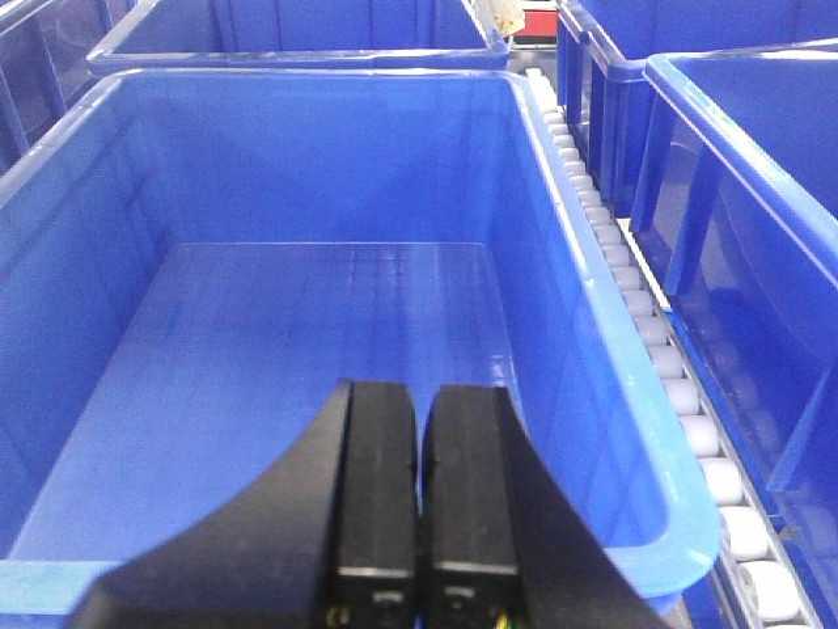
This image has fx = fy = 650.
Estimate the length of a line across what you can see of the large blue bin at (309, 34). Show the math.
Physical size: about 34.0 cm
Edges: (104, 38), (497, 31)
Size in pixels = sqrt((497 - 104)^2 + (38 - 31)^2) = 393 px
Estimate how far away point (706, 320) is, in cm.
46.6
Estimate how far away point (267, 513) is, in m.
0.08
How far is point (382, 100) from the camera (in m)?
0.51
